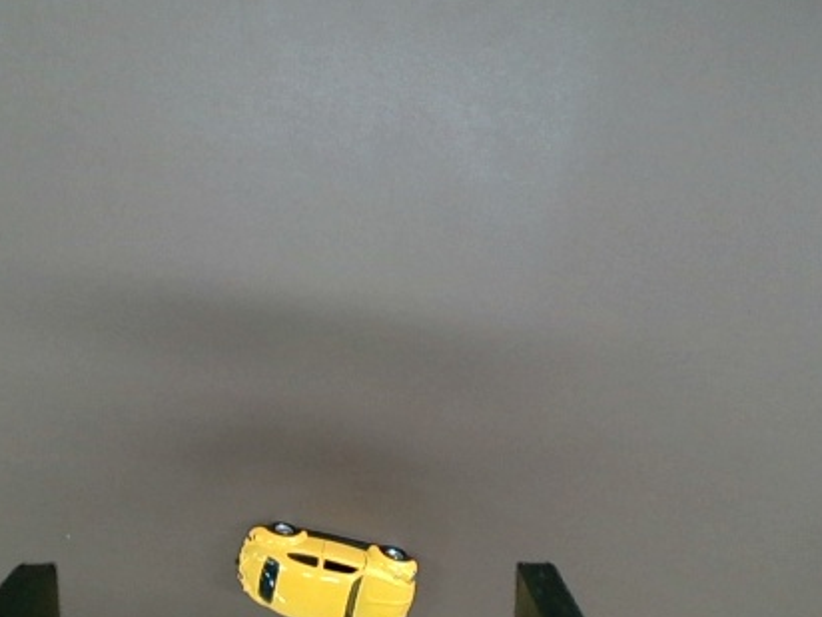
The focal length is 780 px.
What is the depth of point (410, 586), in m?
0.454
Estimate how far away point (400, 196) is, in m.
0.444
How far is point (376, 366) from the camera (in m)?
0.456
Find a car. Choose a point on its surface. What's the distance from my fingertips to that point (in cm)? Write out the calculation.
Where the fingertips would meet: at (288, 578), depth: about 16.4 cm
Car: at (328, 578), depth: about 43.6 cm
Ahead = object depth - fingertip depth = 43.6 - 16.4 = 27.2 cm
Right of the fingertips: about 0.5 cm
Down from the fingertips: about 10.3 cm
Distance = sqrt(ahead^2 + right^2 + down^2) = sqrt(27.2^2 + 0.5^2 + 10.3^2) = 29.1 cm
